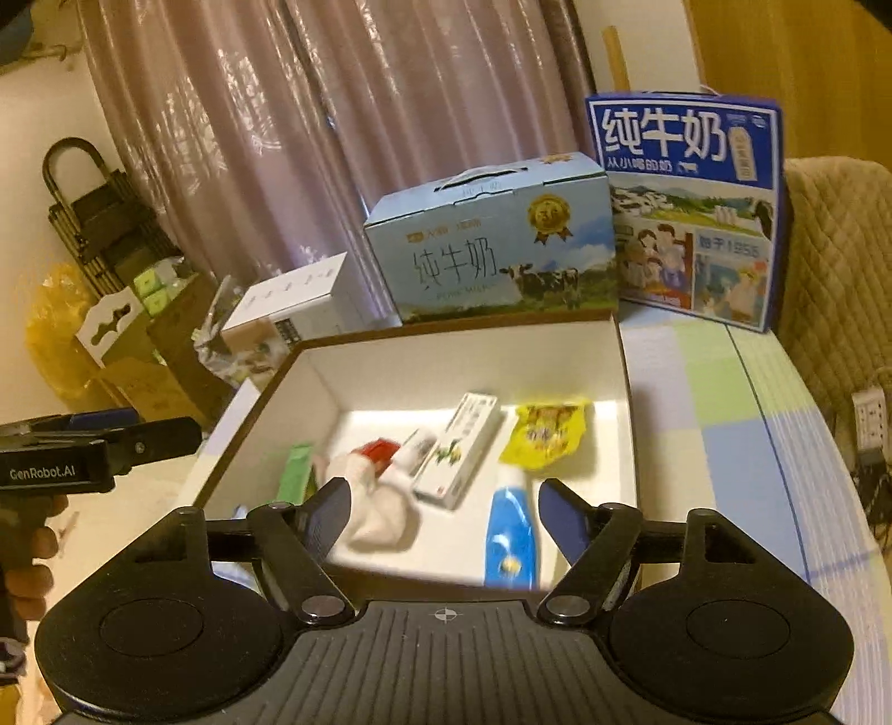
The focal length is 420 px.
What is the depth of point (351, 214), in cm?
137.8
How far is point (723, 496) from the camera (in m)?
0.296
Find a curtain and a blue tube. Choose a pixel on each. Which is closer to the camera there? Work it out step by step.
Curtain: at (334, 139), depth ≈ 119.1 cm
Blue tube: at (510, 538), depth ≈ 31.5 cm
Compare the depths: 31.5 < 119.1
Closer: blue tube
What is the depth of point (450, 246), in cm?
44.7
